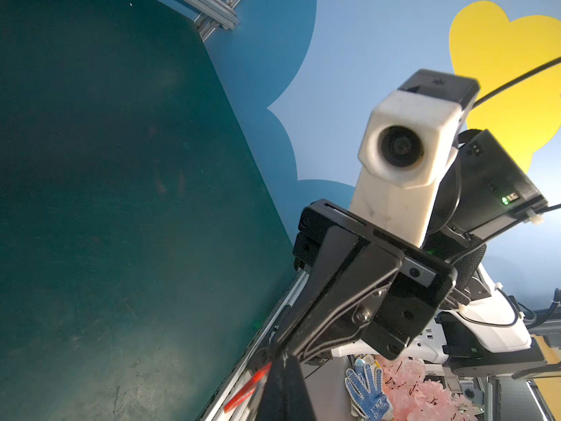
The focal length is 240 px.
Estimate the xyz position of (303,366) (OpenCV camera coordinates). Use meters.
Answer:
(0.061, 0.379, 0.582)

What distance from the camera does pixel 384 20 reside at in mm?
549

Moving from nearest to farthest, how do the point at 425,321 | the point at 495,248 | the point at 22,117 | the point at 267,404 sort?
the point at 267,404 < the point at 425,321 < the point at 22,117 < the point at 495,248

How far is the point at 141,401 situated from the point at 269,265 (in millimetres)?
363

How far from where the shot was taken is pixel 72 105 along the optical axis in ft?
1.142

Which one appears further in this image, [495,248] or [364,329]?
[495,248]

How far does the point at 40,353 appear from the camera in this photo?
0.765ft

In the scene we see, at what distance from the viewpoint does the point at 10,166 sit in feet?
0.890

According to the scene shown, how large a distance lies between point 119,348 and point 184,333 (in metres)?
0.092

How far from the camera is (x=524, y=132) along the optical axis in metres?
0.498

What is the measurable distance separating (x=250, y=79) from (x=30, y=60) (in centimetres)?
46.3

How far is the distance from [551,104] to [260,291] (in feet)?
2.253

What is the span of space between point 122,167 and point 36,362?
9.84 inches

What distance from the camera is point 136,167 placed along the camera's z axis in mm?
394

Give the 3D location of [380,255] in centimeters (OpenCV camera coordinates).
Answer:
(5.7, 2.4, 13.1)

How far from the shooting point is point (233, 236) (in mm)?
526

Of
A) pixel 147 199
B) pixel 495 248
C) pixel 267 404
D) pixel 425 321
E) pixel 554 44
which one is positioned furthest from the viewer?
pixel 495 248

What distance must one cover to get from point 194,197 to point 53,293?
253 millimetres

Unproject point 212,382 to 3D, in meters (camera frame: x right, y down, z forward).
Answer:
(-0.113, 0.268, 0.371)

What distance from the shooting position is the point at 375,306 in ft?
0.445

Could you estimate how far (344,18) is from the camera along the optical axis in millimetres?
578

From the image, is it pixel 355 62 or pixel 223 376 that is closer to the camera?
pixel 223 376

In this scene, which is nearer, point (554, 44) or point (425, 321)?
point (425, 321)
